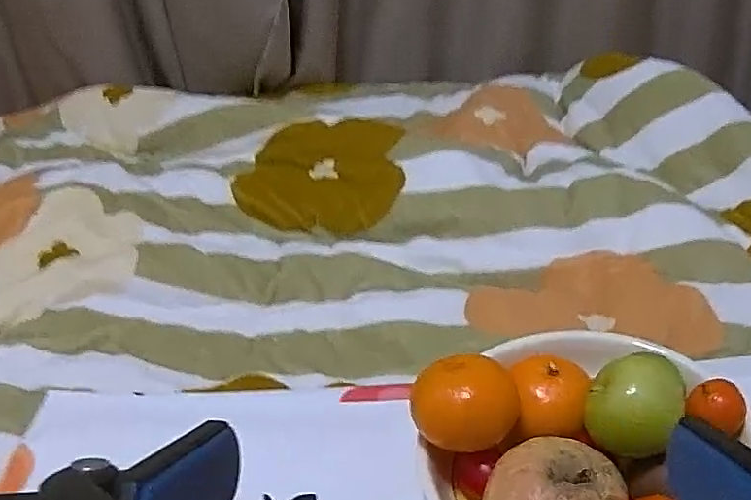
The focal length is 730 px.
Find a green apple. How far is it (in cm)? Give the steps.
Location: (633, 412)
Opposite edges: (626, 456), (643, 352)
Apparent size = √((643 − 626)² + (456 − 352)²) = 105 px
Real size ≈ 5.7 cm
Depth = focal length × real size / apparent size = 730 × 5.7 / 105 = 39.6 cm
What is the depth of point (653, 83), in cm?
116.4
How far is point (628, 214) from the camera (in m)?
0.932
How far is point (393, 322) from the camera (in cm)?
80.2
